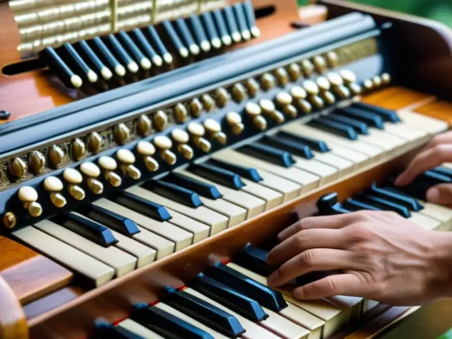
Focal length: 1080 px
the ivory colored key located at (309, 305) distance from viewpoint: 93.2 cm
